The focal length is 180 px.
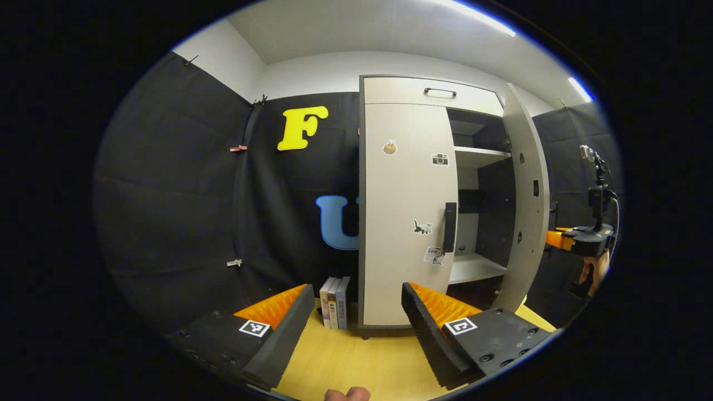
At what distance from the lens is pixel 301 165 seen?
0.907 meters

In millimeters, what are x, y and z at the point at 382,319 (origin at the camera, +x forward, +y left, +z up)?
(467, -94, -438)

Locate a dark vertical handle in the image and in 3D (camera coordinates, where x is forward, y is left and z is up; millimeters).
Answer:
(449, 227), at (394, -236, -70)

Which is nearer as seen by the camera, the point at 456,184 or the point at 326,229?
the point at 456,184

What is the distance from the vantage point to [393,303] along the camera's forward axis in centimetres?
45.7

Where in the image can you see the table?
(356,362)

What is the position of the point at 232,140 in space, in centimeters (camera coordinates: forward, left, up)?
(80.9, 71.2, 41.4)

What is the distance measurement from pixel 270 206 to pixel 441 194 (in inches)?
32.34

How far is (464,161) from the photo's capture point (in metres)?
0.578

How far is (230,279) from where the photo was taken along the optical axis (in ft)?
2.439

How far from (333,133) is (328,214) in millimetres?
496

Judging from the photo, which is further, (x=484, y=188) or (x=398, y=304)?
(x=484, y=188)

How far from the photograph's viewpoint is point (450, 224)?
0.394 meters

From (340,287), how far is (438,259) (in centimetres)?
39.4

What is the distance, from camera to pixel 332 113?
0.916 metres

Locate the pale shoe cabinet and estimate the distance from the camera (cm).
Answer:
(429, 92), 43.8 cm

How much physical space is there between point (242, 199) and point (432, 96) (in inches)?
41.32

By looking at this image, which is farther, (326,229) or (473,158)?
(326,229)

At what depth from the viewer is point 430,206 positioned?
43.8 cm

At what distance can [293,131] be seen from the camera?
90.8 cm
